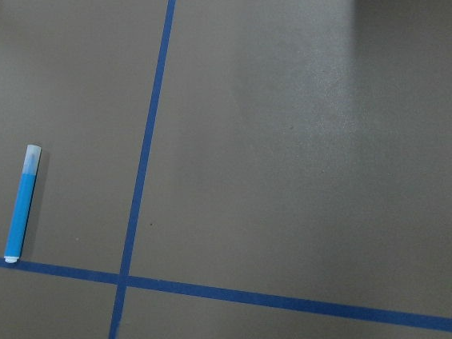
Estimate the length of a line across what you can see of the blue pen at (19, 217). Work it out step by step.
True size: about 13.2 cm
Edges: (10, 262), (34, 145)
Apparent size = sqrt((34 - 10)^2 + (262 - 145)^2) = 119 px
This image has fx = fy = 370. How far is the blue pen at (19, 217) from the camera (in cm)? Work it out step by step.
Distance from the camera = focal length * true size / apparent size = 370 * 13.2 / 119 = 41.0 cm
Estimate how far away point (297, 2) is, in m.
0.421
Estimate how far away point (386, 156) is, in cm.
34.3
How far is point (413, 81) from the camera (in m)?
0.358
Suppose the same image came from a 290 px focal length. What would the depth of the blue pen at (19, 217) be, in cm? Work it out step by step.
Distance from the camera = focal length * true size / apparent size = 290 * 13.2 / 119 = 32.2 cm
